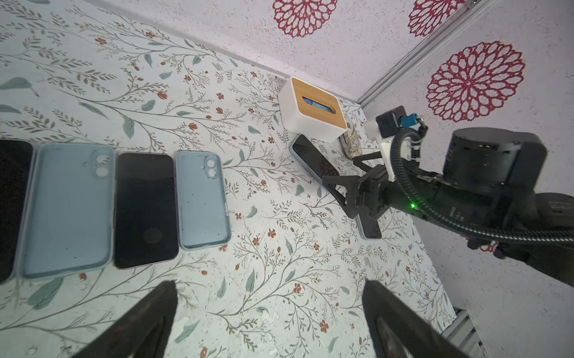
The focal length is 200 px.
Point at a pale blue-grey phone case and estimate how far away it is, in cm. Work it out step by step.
Pixel: (202, 208)
Edge pixels: (196, 151), (206, 246)
Size in the image = √((206 − 196)² + (246 − 151)²) = 96 px
True size ≈ 14.9 cm
Depth = focal length × true size / size in the image = 200 × 14.9 / 96 = 31.0 cm
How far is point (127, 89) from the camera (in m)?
0.334
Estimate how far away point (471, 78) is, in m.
0.597
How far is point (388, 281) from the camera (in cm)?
45.8
